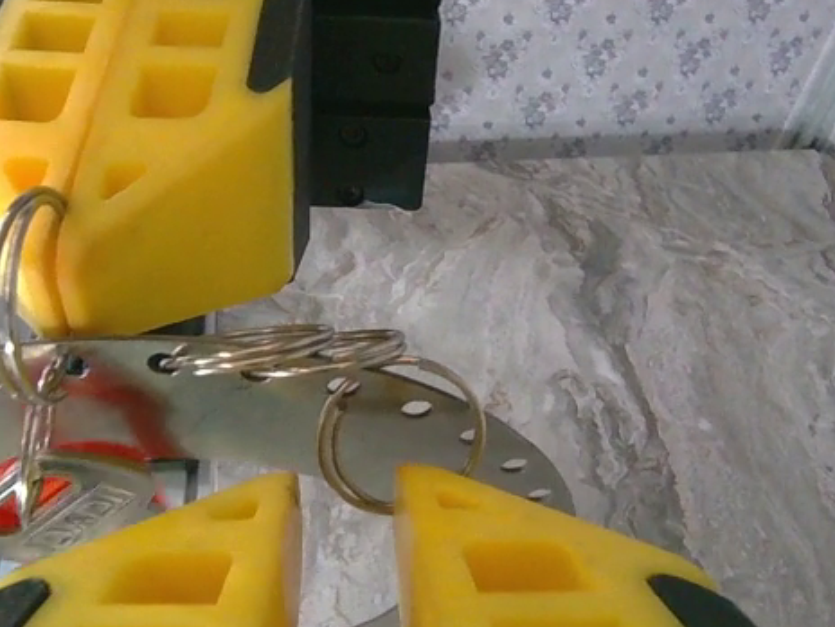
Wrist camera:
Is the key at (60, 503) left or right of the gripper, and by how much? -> Left by 1.7 in.
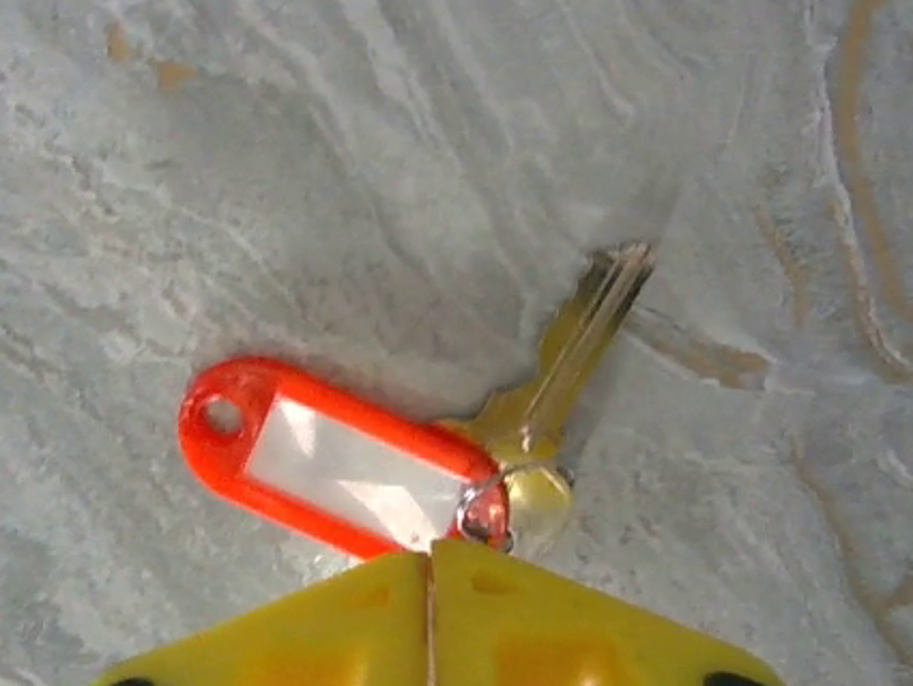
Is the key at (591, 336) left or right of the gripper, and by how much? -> Right by 0.9 in.
